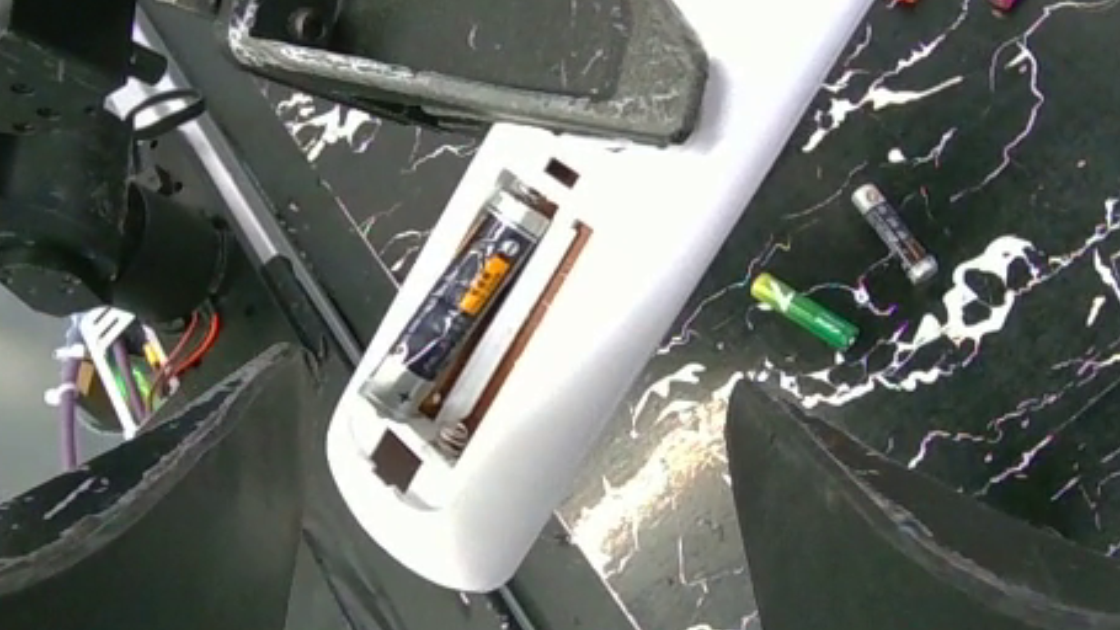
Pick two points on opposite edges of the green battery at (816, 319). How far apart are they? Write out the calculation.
Physical size ≈ 4.4 cm
Edges: (754, 281), (853, 342)
Size in the image = √((853 − 754)² + (342 − 281)²) = 116 px
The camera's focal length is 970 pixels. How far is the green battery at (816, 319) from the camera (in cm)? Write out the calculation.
Distance = focal length × physical size / size in the image = 970 × 4.4 / 116 = 36.8 cm
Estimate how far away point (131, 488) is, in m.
0.10
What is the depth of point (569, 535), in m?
0.39
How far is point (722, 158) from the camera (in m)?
0.14
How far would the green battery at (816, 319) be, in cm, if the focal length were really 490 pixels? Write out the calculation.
Distance = focal length × physical size / size in the image = 490 × 4.4 / 116 = 18.6 cm
